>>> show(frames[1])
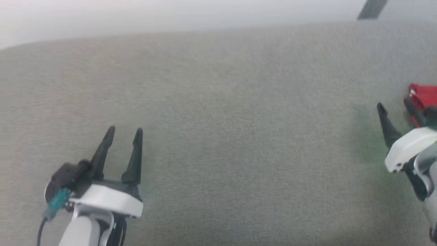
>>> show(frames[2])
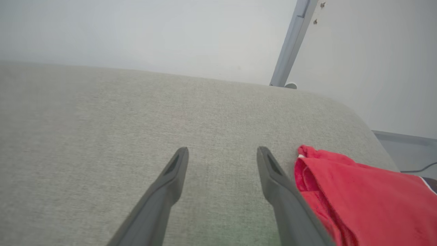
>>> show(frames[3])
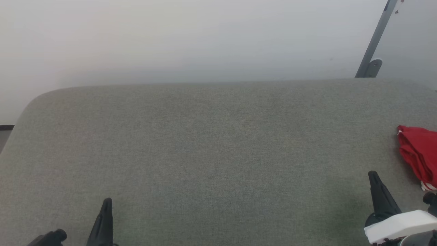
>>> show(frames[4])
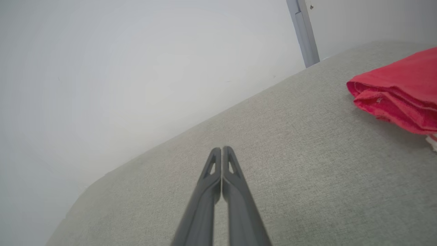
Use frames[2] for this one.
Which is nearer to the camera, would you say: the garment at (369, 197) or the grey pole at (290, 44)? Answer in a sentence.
Of the garment at (369, 197) and the grey pole at (290, 44), the camera is closer to the garment.

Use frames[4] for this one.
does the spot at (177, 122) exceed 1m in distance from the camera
No.

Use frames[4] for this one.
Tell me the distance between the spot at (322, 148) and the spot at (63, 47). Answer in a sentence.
A straight line from the spot at (322, 148) to the spot at (63, 47) would be 0.730m long.

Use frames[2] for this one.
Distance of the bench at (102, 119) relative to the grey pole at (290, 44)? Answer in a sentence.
The Euclidean distance from the grey pole at (290, 44) to the bench at (102, 119) measures 0.483m.

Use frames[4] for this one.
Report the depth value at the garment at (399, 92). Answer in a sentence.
Seen from the camera, the garment at (399, 92) lies at a depth of 0.159m.

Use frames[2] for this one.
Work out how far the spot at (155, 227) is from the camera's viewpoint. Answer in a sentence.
The z-distance from the camera to the spot at (155, 227) is 0.061m.

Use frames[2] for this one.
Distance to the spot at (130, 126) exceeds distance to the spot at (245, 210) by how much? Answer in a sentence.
The depth of the spot at (130, 126) exceeds that of the spot at (245, 210) by 0.061m.

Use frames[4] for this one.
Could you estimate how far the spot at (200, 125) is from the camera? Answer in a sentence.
The z-distance from the camera to the spot at (200, 125) is 0.469m.

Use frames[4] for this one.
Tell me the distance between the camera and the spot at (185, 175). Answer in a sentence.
In camera coordinates, the spot at (185, 175) has a depth of 0.321m.

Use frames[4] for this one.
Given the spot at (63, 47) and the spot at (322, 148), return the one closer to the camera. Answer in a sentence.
Weighing the spot at (63, 47) against the spot at (322, 148) for camera distance, the nearer is the spot at (322, 148).

